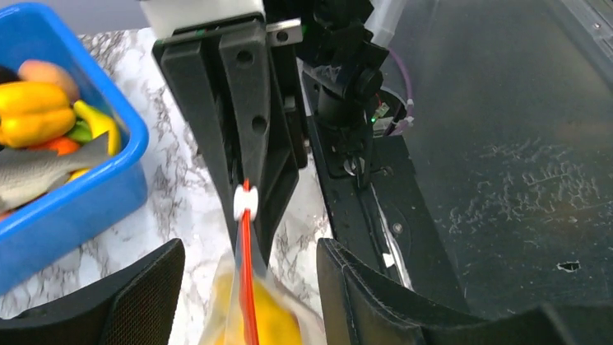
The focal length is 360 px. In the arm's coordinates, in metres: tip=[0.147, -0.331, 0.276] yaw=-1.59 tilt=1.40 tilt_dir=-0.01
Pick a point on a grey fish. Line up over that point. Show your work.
Grey fish: at (6, 185)
Where the gripper would land: (255, 279)
Offset right in the picture ≈ -0.264 m
Offset up in the picture ≈ 0.140 m
Picture right, in the arm's axes = (cos(yaw), sin(yaw)) = (cos(-1.59), sin(-1.59)) = (-0.019, -1.000)
Picture up, in the arm's axes = (-sin(yaw), cos(yaw)) = (1.000, -0.019)
Move = offset right × picture right + offset up × picture up = -0.264 × (-0.019, -1.000) + 0.140 × (1.000, -0.019) = (0.145, 0.261) m
Target = tip + move = (0.147, -0.331) + (0.145, 0.261) = (0.292, -0.070) m
Length of the move = √(0.145² + 0.261²) = 0.299 m
Lined up before moving (within 0.02 m)? 0.299 ≥ 0.02, so no
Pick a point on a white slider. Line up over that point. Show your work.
White slider: at (245, 200)
Where the gripper would land: (255, 279)
Offset right in the picture ≈ -0.004 m
Offset up in the picture ≈ 0.035 m
Picture right, in the arm's axes = (cos(yaw), sin(yaw)) = (cos(-1.59), sin(-1.59)) = (-0.019, -1.000)
Picture up, in the arm's axes = (-sin(yaw), cos(yaw)) = (1.000, -0.019)
Move = offset right × picture right + offset up × picture up = -0.004 × (-0.019, -1.000) + 0.035 × (1.000, -0.019) = (0.035, 0.003) m
Target = tip + move = (0.147, -0.331) + (0.035, 0.003) = (0.182, -0.328) m
Length of the move = √(0.035² + 0.003²) = 0.035 m
Lined up before moving (within 0.02 m)? 0.035 ≥ 0.02, so no
